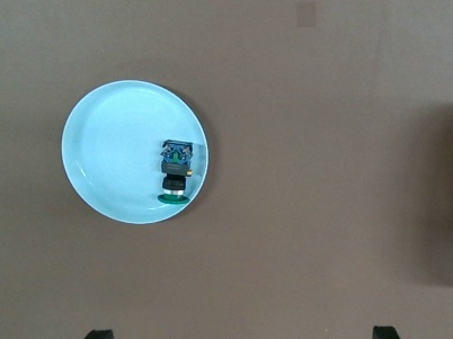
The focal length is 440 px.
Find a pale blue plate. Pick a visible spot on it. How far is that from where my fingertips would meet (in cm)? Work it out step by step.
Where the fingertips would meet: pixel (246, 335), depth ~ 16.4 cm
Pale blue plate: pixel (118, 126), depth ~ 56.0 cm
Ahead = object depth - fingertip depth = 56.0 - 16.4 = 39.6 cm
Right of the fingertips ~ -18.9 cm
Down from the fingertips ~ -11.9 cm
Total distance = sqrt(ahead**2 + right**2 + down**2) = sqrt(39.6**2 + (-18.9)**2 + (-11.9)**2) = 45.5 cm
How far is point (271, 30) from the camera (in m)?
0.537
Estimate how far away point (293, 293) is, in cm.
61.8
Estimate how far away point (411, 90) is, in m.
0.555
